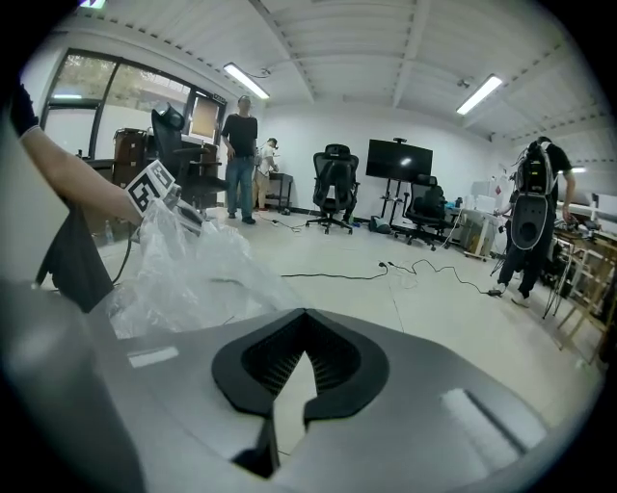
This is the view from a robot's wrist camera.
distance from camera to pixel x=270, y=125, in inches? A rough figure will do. Estimated at 118 in.
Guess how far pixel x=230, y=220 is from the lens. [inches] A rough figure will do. Around 78 in.
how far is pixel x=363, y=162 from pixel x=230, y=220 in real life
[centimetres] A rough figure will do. Close to 272 cm.
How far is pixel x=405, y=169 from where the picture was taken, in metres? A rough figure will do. Pixel x=405, y=169 sits about 2.16 m away.
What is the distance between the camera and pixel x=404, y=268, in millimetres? 1056 mm from the camera.
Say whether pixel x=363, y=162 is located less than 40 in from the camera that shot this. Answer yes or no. no
